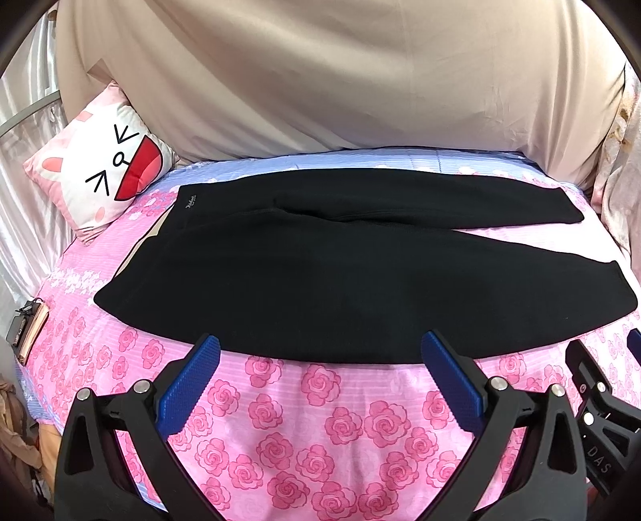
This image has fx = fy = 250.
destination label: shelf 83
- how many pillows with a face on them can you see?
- just one
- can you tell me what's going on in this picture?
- a pair of black pants is laid out on a bed with a pink rose-patterned sheet, with a face-print pillow in the corner and a robot gripper at the bottom of the view.
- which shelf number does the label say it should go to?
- shelf 83
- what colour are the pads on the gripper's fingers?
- the pads on the gripper's fingers are blue.
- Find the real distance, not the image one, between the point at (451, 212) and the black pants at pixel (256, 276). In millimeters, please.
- 279 mm
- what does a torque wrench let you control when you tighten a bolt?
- it lets you control how much turning force you put on the bolt.
